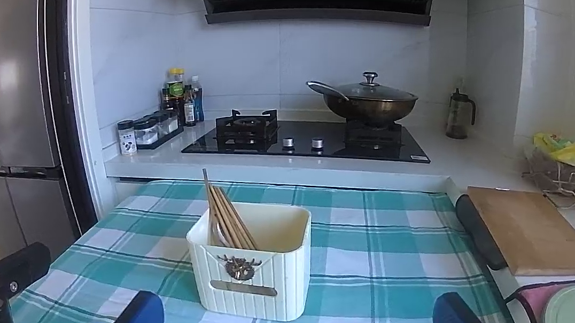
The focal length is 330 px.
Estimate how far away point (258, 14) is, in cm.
113.8
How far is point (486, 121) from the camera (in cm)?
100.4
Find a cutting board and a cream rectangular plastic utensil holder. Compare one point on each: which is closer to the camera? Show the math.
Cutting board: pixel (535, 239), depth ≈ 47.8 cm
Cream rectangular plastic utensil holder: pixel (265, 283), depth ≈ 42.4 cm
Comparison: 42.4 < 47.8
Closer to the camera: cream rectangular plastic utensil holder
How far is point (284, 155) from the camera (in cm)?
94.7
